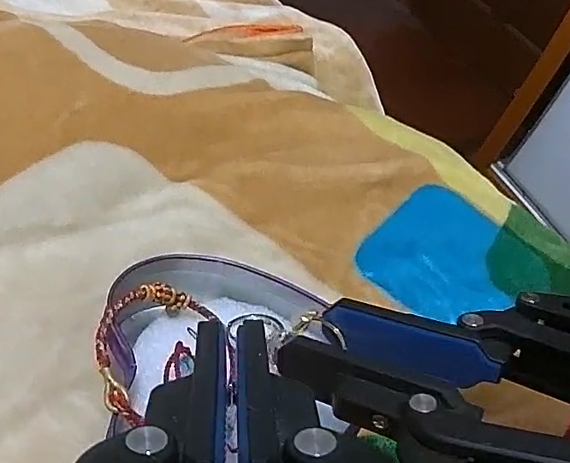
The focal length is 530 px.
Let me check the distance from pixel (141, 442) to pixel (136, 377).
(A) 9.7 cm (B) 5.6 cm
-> (A) 9.7 cm
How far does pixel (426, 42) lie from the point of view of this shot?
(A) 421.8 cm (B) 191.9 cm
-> (B) 191.9 cm
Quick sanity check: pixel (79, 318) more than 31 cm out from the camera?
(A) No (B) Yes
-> (A) No
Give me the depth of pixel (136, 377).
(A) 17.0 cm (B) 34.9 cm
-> (A) 17.0 cm
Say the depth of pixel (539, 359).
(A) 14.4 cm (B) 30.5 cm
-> (A) 14.4 cm
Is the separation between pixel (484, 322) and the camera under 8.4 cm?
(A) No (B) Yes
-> (A) No
